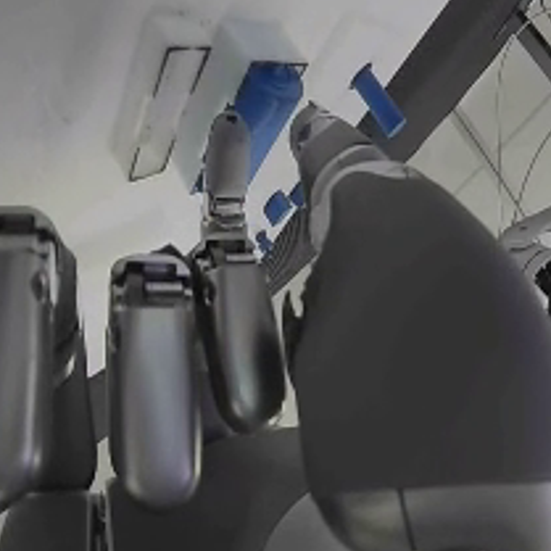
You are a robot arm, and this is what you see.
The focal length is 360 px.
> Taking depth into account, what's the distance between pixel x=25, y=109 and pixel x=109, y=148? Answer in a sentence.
I get 4.2 cm.
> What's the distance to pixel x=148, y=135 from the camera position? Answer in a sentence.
It's about 12.4 cm away.
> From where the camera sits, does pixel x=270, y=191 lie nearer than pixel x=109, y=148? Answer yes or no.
No.
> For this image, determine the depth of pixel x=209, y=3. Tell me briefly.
Around 10.7 cm.
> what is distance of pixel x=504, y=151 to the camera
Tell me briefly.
Around 130.5 cm.
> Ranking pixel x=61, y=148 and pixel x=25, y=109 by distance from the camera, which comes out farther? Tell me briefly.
pixel x=61, y=148
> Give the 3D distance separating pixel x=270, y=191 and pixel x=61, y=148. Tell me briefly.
Looks like 19.6 cm.
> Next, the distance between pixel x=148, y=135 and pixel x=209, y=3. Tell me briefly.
4.5 cm
